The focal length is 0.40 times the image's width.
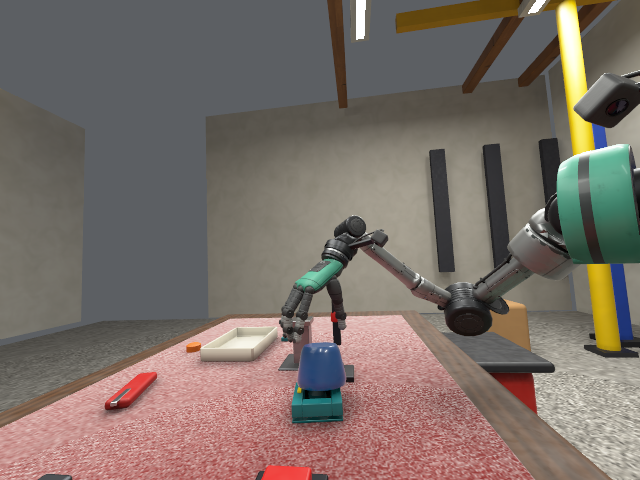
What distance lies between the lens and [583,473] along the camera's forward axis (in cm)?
33.1

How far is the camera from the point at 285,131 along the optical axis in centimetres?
596.5

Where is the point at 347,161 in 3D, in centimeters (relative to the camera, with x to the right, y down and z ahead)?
(58.7, -167.7, 573.2)

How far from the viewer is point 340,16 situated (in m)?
3.42

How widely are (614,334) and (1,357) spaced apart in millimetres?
7573

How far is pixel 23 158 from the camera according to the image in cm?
527.5

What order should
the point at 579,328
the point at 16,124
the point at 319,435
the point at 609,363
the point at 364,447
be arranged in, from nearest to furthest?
the point at 364,447 → the point at 319,435 → the point at 609,363 → the point at 579,328 → the point at 16,124

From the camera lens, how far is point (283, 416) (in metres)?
0.47

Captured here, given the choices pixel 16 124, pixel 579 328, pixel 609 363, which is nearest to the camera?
pixel 609 363

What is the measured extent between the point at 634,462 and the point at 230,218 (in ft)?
19.96

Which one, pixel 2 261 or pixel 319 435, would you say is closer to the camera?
pixel 319 435

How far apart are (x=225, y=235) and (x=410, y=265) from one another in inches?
158.19

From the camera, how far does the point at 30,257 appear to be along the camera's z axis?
17.376 feet

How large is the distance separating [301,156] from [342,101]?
1371 mm

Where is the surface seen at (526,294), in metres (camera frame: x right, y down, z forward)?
(3.921, 1.035, 5.095)

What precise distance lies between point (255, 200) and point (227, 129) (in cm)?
181.0

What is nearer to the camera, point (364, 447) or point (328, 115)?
point (364, 447)

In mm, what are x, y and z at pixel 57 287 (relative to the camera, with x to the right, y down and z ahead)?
(-5618, 1017, 5743)

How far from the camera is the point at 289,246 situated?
5.77 meters

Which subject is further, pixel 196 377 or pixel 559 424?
pixel 559 424

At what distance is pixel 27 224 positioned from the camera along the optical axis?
5.28 metres

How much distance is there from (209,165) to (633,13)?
7366 mm

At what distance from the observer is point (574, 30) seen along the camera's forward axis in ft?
10.04
